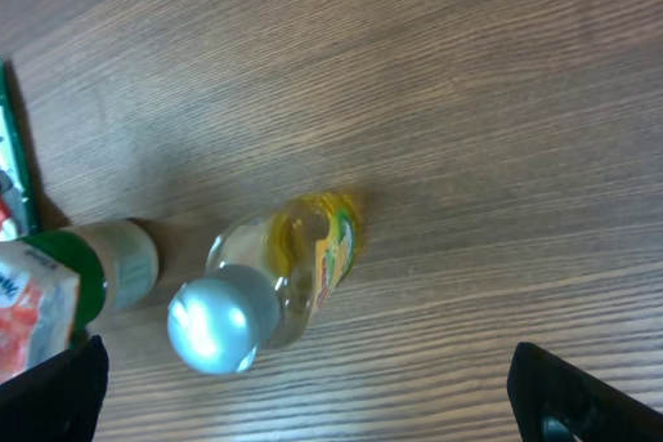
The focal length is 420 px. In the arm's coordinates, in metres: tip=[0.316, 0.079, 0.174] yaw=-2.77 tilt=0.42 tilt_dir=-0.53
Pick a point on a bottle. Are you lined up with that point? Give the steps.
Bottle: at (281, 257)
Spot straight below the gripper: (383, 234)
Offset right in the image ≈ -0.027 m
Offset up in the image ≈ 0.010 m (as if seen from straight overhead; perspective puts the point's pixel below the landing spot)
Image right, in the arm's axes = (cos(yaw), sin(yaw)) = (cos(-2.77), sin(-2.77)) = (-0.932, -0.363)
Image up, in the arm's axes = (-sin(yaw), cos(yaw)) = (0.363, -0.932)
Move = offset right * image right + offset up * image up = -0.027 * (-0.932, -0.363) + 0.010 * (0.363, -0.932) = (0.029, 0.000) m
New position = tip + move = (0.316, 0.079) + (0.029, 0.000) = (0.345, 0.079) m
Distance to move = sqrt(0.029^2 + 0.000^2) = 0.029 m
Lined up (within 0.02 m)? 0.029 >= 0.02, so no
